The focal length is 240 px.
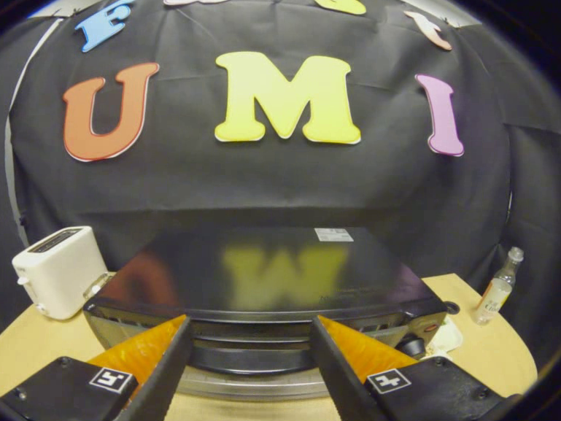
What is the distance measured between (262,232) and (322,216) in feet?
0.82

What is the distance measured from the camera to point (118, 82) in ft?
1.39

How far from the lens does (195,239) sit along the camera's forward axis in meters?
0.30

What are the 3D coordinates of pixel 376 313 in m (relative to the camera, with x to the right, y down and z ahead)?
(0.077, 0.088, 0.154)

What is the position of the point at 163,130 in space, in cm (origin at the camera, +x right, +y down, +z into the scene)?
(-26.8, -22.7, 47.8)

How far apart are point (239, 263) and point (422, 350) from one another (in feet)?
0.72

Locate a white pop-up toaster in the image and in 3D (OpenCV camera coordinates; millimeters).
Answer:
(59, 271), at (-410, 119, 273)

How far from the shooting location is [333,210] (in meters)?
0.55

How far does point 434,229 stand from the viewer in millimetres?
599

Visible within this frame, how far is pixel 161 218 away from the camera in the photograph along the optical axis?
0.50 metres

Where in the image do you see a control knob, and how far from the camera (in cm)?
(411,344), 15.5 cm

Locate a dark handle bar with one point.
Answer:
[249,359]

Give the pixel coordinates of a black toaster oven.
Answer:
(263, 271)

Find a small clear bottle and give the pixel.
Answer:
(500, 286)

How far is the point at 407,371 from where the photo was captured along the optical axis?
60mm

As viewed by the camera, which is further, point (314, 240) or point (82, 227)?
point (82, 227)

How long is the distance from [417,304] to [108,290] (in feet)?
0.91

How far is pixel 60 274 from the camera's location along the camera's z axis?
275 mm

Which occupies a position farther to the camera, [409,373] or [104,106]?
[104,106]

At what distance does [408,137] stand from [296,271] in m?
0.55

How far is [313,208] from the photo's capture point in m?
0.55
